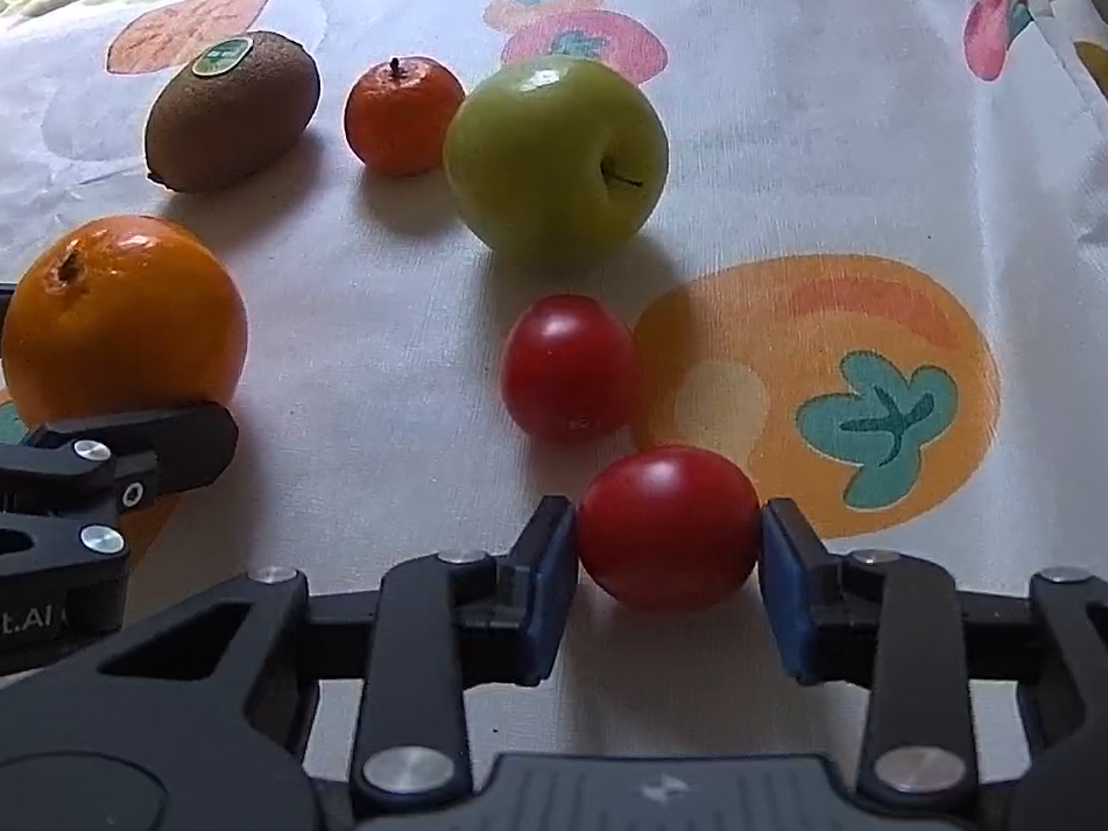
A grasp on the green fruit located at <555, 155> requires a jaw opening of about 5.4 cm.
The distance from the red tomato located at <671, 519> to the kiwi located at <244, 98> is 19.1 cm.
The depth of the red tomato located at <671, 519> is 12.9 cm.
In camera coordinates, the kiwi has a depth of 23.5 cm.
